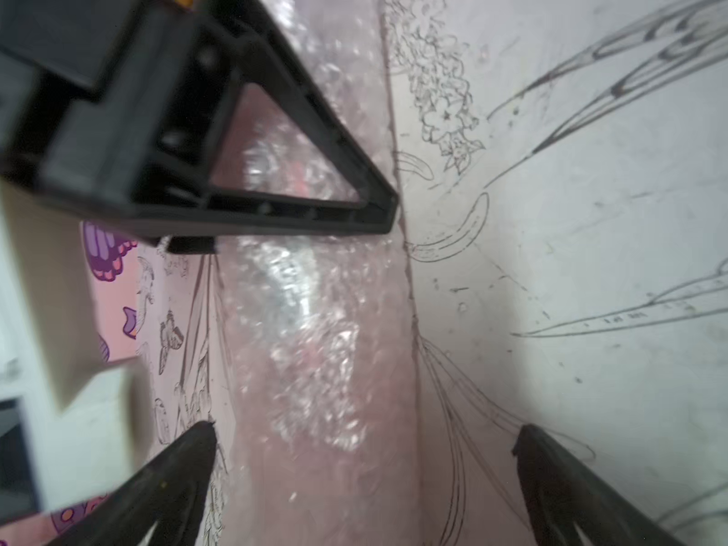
Looking through the camera, the spot at pixel x=539, y=42 is about 11 cm away.
Seen from the camera, the spot at pixel x=179, y=334 lies at a depth of 35 cm.
The spot at pixel x=476, y=455 appears at a camera distance of 12 cm.
The spot at pixel x=693, y=403 sits 8 cm from the camera.
The picture puts the spot at pixel x=507, y=275 at a depth of 11 cm.
The front-to-back separation from the spot at pixel x=687, y=243 back to the spot at pixel x=494, y=389 is 3 cm.
The Euclidean distance from the spot at pixel x=179, y=334 to the spot at pixel x=693, y=403 measures 39 cm.
